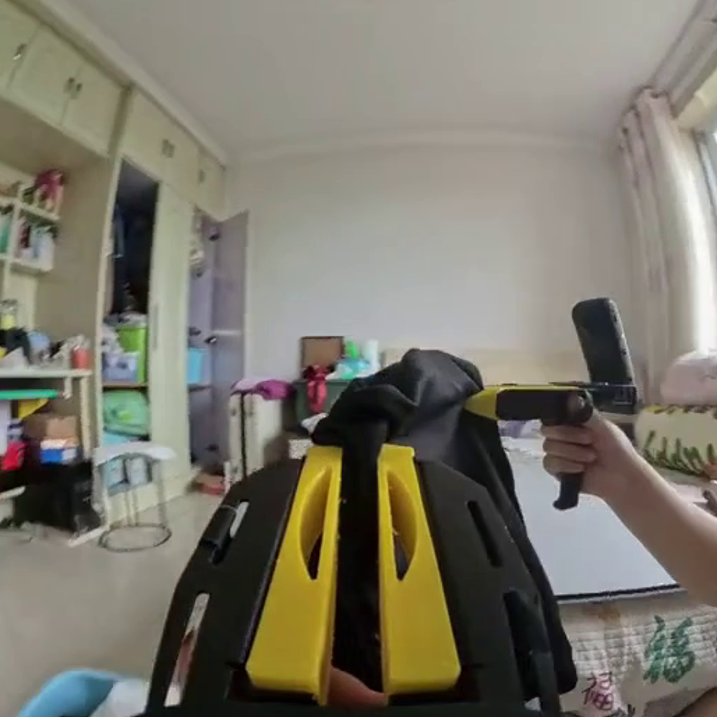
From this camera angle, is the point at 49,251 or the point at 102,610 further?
the point at 49,251

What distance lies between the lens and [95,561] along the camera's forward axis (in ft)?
6.878

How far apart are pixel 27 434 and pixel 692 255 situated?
5829mm

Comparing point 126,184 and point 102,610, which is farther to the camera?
point 126,184

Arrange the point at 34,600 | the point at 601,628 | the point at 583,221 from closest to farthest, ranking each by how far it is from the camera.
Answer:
the point at 601,628 → the point at 34,600 → the point at 583,221

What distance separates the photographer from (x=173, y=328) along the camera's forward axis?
3.978 metres

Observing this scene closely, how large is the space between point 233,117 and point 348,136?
137.3 centimetres

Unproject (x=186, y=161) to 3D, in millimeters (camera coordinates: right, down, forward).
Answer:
(-1957, -2372, 4139)

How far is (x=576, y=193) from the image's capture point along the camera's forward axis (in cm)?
398.3

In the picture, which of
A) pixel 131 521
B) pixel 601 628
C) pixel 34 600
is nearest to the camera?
pixel 601 628

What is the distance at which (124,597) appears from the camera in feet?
5.717

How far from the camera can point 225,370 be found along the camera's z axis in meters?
4.464

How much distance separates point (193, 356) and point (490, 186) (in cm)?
382.8

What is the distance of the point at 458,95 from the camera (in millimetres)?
3785

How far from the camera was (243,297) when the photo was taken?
4522mm

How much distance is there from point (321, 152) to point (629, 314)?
156.66 inches

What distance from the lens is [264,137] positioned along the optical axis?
179.78 inches

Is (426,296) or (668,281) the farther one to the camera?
(426,296)

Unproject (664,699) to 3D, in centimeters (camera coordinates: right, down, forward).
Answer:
(75.5, 76.1, 52.1)

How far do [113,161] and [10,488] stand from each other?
3.041 m

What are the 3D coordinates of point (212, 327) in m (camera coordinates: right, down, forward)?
(-1.723, -0.415, 4.555)

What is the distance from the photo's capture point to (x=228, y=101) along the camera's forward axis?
382.8 centimetres

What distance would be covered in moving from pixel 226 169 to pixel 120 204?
1.687m
